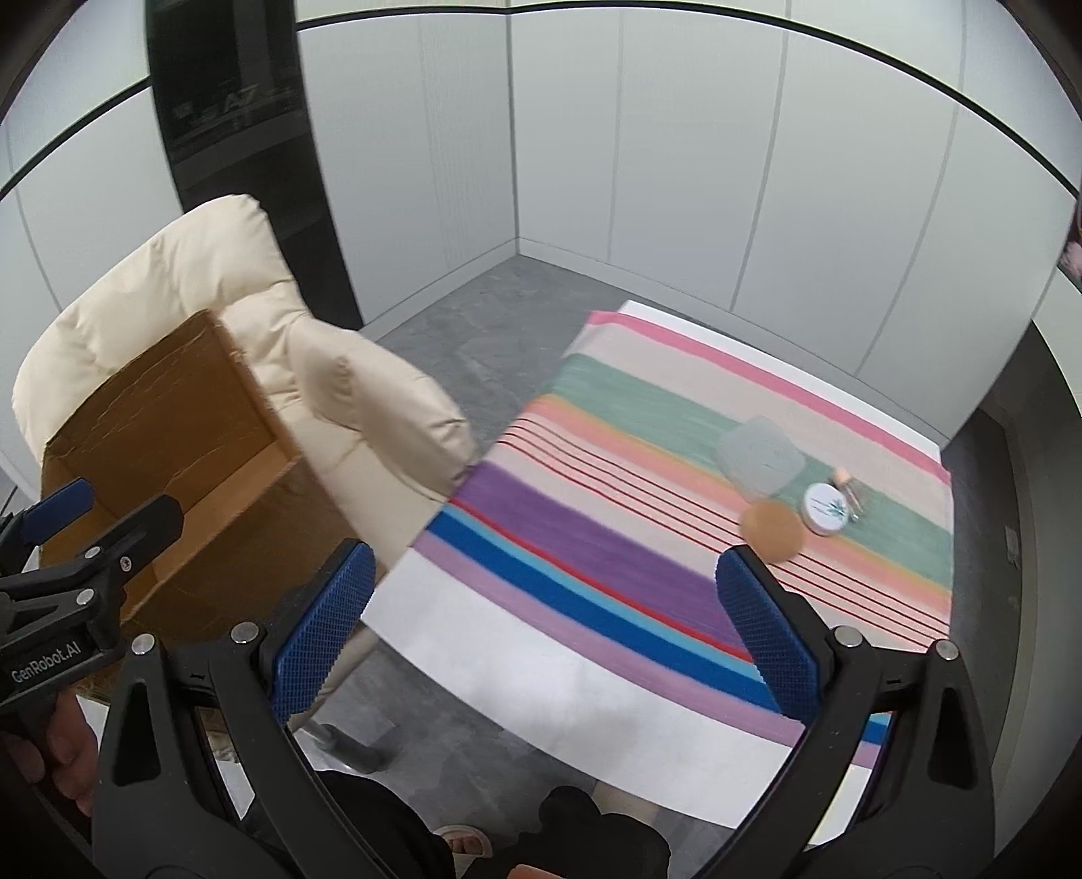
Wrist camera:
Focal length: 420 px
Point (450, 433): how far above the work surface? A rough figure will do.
37 millimetres.
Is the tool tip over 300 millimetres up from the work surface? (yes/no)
No.
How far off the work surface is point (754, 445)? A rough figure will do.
24 millimetres.
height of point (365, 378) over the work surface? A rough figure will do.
60 millimetres.
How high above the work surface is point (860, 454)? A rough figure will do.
0 millimetres.
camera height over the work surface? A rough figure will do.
338 millimetres.
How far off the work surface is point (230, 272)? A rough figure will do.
151 millimetres.
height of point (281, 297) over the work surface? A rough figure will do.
89 millimetres.
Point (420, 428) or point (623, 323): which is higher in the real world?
Point (420, 428).
